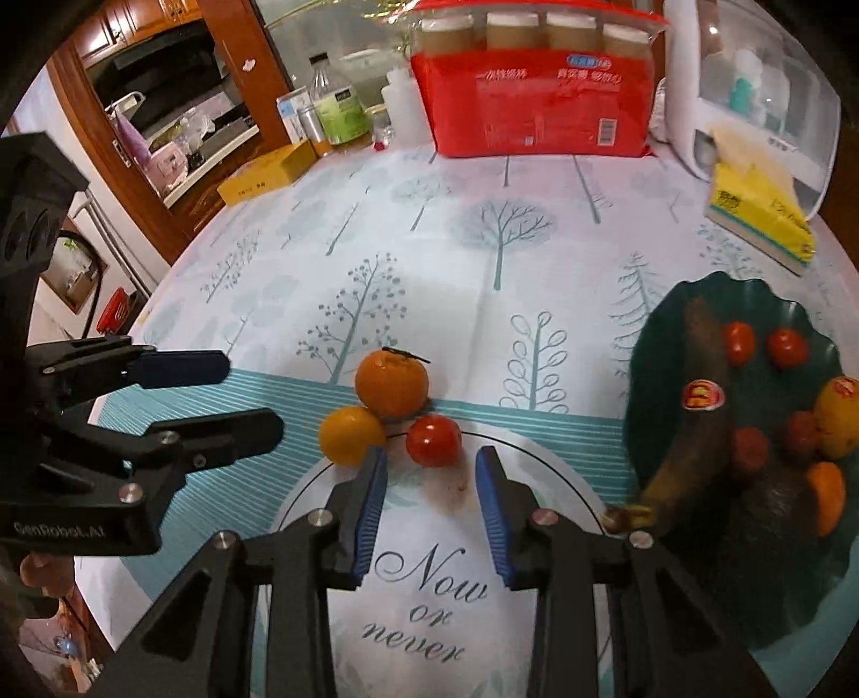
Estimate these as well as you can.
I'd like the distance from the camera to the red tomato seen at column 434, row 441. Answer in cm. A rough figure will do. Leave out the unit.

15

Judging by the image, how wide do you think the red tomato seen at column 434, row 441 is? Answer in cm. A rough figure will do. Leave out the unit.

3

which of the dark banana seen at column 698, row 408 and the yellow box seen at column 269, row 175 does the camera see from farther away

yellow box

Say the depth of the dark green plate seen at column 661, row 322. Answer in cm. A rough figure will do. Leave out the unit.

15

